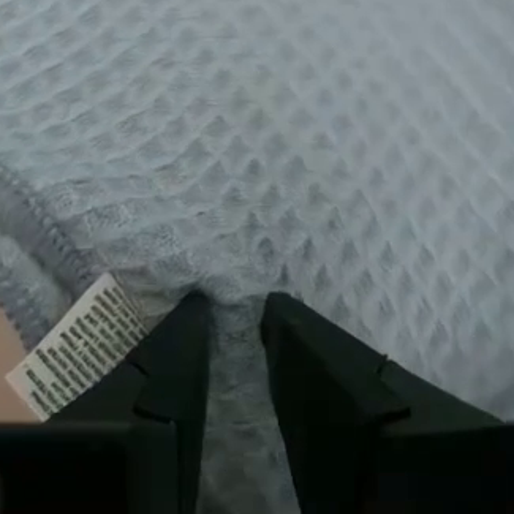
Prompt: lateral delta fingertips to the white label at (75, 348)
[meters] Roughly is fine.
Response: 0.03 meters left

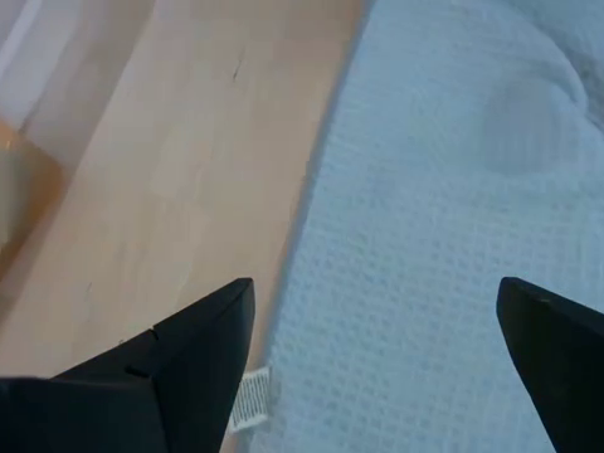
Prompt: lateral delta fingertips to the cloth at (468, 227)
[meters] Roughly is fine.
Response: 0.06 meters right

